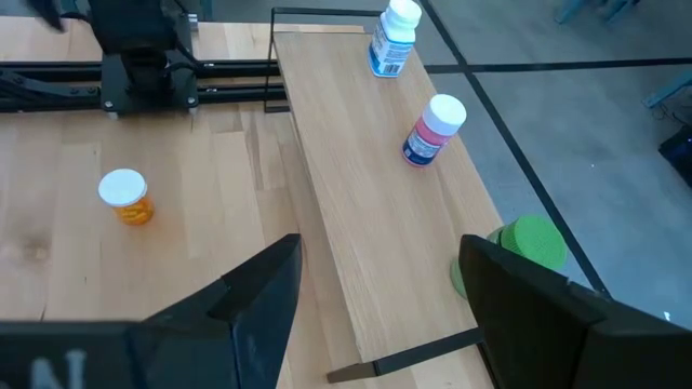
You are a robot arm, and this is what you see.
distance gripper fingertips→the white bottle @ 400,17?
14.2 in.
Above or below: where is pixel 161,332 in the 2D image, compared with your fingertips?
Below.
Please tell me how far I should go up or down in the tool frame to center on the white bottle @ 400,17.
4.0 in up.
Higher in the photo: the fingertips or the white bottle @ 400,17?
The white bottle @ 400,17.
